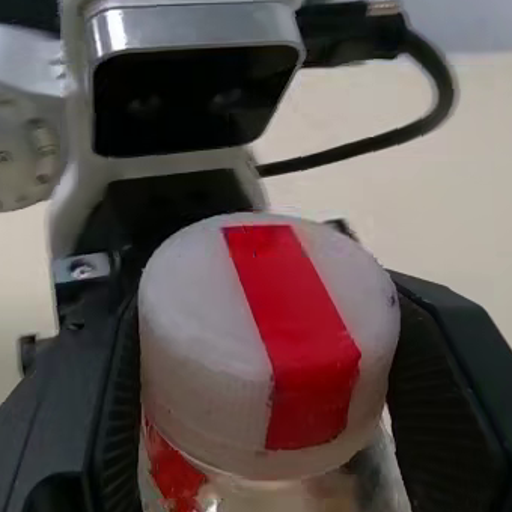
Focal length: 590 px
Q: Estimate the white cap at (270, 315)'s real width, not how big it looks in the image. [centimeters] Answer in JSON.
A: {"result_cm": 3.4}
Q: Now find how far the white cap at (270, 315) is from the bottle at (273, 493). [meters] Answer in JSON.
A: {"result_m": 0.028}
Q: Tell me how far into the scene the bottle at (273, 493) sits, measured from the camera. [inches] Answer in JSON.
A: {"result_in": 3.4}
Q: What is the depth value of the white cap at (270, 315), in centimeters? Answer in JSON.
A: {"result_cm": 8.1}
